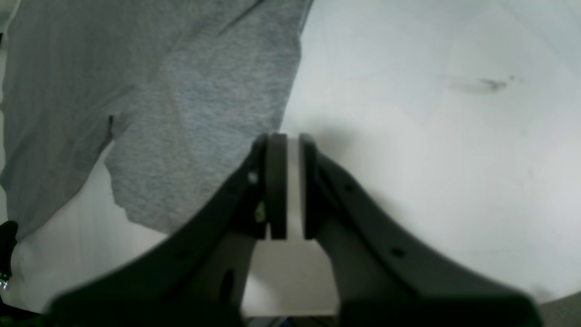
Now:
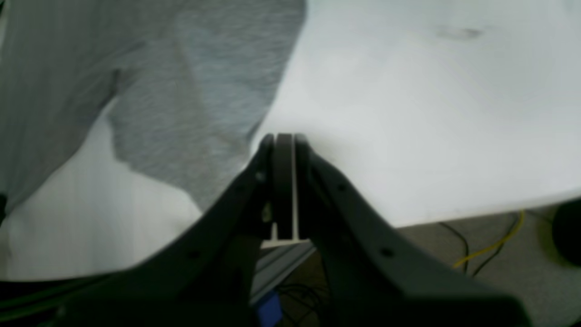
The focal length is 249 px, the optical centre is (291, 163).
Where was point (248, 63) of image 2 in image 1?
[241, 107]
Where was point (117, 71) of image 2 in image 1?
[111, 118]
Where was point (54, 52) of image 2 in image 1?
[53, 93]
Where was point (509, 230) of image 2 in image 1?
hidden
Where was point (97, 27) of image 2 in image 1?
[91, 68]
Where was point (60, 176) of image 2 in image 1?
[65, 217]
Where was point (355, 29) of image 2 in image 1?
[356, 70]
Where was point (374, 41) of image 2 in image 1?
[379, 84]
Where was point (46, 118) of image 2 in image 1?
[49, 158]
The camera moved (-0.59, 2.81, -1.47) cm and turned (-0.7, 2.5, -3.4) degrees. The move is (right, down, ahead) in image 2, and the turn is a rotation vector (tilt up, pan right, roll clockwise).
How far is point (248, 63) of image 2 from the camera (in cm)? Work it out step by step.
In image 1: (241, 107)
Lens distortion: small
With the camera's turn undone = (241, 107) rotated by (0.7, -2.5, 3.4) degrees = (233, 100)
Disparity in y = 100 - 63 = 37 px
Pixels from centre = 100 - 163 = -63 px
Depth = (focal length * move down - pixels from centre * move ahead) / disparity = (249 * 2.81 - (-63) * (-1.47)) / 37 = (699.69 - 92.61) / 37 = 607.08 / 37 = 16.4 cm
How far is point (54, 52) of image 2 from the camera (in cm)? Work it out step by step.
In image 1: (53, 93)
Lens distortion: small
With the camera's turn undone = (53, 93) rotated by (0.7, -2.5, 3.4) degrees = (35, 72)
Disparity in y = 72 - 52 = 20 px
Pixels from centre = 72 - 163 = -91 px
Depth = (focal length * move down - pixels from centre * move ahead) / disparity = (249 * 2.81 - (-91) * (-1.47)) / 20 = (699.69 - 133.77) / 20 = 565.92 / 20 = 28.3 cm
